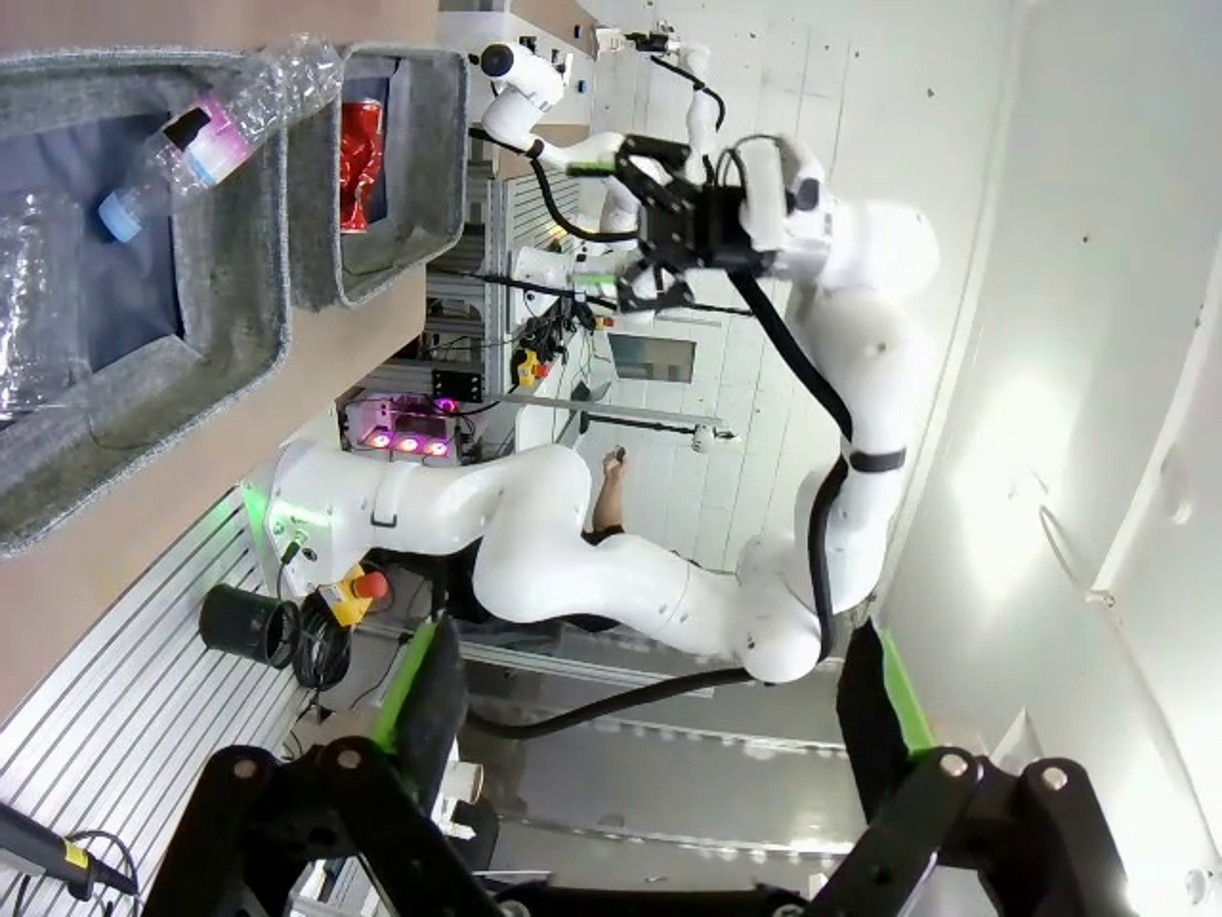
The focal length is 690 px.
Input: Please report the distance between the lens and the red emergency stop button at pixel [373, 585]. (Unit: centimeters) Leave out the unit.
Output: 96.2
